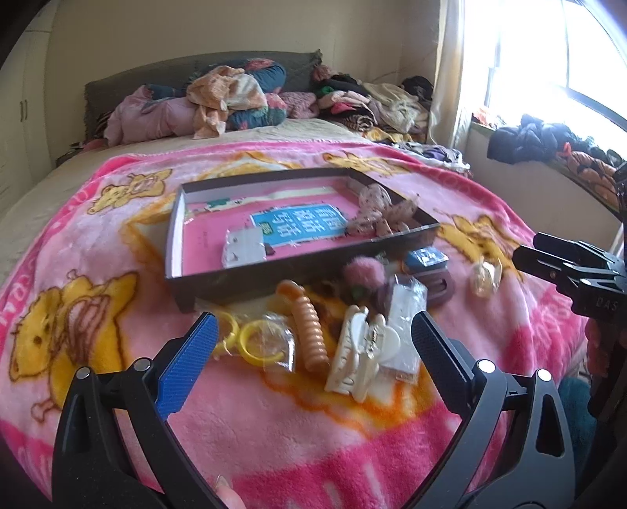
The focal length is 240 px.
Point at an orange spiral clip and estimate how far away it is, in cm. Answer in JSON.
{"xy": [308, 333], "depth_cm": 16.7}
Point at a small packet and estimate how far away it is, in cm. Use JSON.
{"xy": [243, 246], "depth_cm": 24.5}
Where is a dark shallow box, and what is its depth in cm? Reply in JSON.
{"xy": [274, 269], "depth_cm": 19.4}
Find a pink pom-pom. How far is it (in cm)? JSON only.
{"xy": [358, 272], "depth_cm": 20.7}
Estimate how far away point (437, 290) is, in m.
0.215
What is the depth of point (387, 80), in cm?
196.0
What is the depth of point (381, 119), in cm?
156.9
